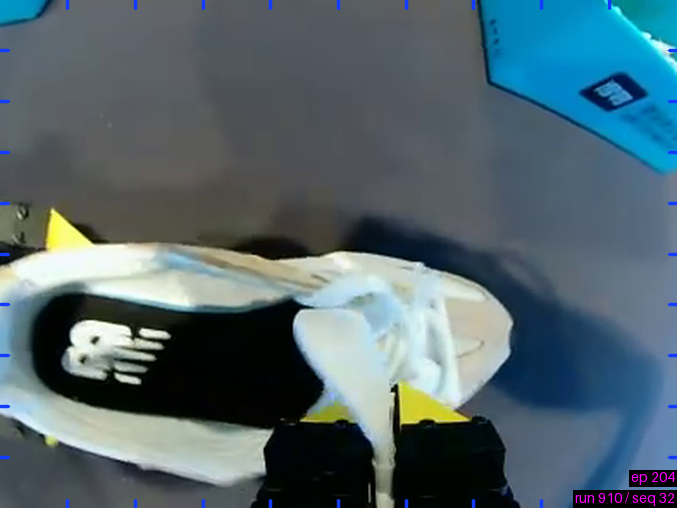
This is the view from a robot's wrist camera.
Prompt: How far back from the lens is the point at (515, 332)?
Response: About 26.6 centimeters.

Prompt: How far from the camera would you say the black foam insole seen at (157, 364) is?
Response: About 16.0 centimeters.

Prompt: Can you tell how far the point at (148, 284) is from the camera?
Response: About 15.8 centimeters.

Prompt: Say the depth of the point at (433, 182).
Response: About 25.4 centimeters.

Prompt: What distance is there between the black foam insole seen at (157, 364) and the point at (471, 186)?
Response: About 24.4 centimeters.

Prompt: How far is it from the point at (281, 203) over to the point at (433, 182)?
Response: About 11.0 centimeters.

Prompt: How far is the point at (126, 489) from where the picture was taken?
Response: About 17.6 centimeters.

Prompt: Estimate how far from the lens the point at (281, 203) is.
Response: About 22.3 centimeters.

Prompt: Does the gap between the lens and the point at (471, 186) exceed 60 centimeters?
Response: No.

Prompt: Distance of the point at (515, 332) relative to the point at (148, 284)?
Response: About 26.4 centimeters.

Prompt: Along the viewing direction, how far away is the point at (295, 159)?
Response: About 22.8 centimeters.

